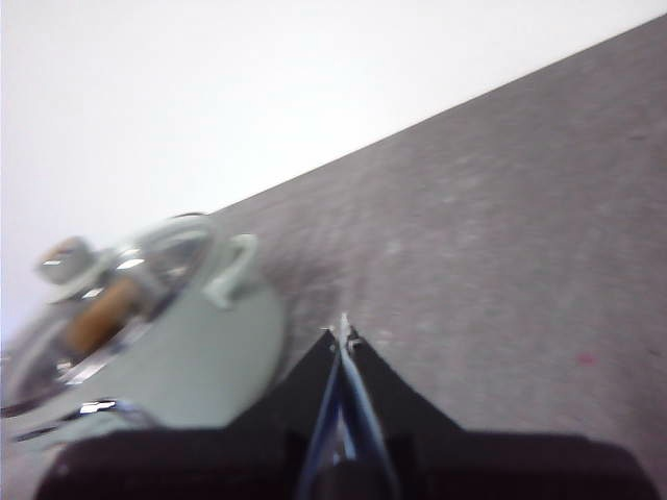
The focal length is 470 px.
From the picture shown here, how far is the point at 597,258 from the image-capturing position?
359mm

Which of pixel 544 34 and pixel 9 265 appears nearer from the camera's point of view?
pixel 544 34

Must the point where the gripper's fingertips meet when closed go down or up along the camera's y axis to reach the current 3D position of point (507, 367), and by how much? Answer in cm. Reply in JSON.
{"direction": "down", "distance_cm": 5.6}

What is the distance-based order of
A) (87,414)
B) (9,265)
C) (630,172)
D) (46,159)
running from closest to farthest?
(87,414)
(630,172)
(46,159)
(9,265)

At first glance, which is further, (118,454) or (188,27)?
(188,27)

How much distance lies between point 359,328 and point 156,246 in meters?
0.238

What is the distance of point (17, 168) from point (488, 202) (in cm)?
95.5

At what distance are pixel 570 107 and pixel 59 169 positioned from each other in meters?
0.933

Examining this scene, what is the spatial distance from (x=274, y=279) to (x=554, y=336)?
36.5cm

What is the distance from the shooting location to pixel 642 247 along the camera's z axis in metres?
0.346

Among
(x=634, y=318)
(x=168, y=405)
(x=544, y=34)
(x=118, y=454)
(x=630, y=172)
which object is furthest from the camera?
(x=544, y=34)

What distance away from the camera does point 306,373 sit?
0.325ft

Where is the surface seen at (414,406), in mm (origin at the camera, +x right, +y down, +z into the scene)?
(13, 29, 87)

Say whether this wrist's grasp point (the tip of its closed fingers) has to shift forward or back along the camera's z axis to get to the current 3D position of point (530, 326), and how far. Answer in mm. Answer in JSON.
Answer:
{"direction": "forward", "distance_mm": 208}

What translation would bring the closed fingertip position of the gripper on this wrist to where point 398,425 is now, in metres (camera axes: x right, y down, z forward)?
(0.010, 0.004, -0.054)

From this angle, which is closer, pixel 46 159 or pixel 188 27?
pixel 188 27

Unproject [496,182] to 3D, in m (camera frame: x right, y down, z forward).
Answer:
(0.170, -0.072, 0.516)

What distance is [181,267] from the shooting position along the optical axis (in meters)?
0.507

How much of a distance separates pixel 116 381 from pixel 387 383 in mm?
296

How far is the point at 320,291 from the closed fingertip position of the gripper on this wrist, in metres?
0.394

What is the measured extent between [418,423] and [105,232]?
1.125 meters

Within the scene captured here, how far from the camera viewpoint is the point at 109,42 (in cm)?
78.1

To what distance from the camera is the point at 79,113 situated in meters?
0.870

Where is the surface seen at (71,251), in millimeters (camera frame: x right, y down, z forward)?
(-225, 3, 394)

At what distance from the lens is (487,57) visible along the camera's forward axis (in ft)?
2.279

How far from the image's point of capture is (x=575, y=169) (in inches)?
18.20

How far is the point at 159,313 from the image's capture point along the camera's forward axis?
13.70 inches
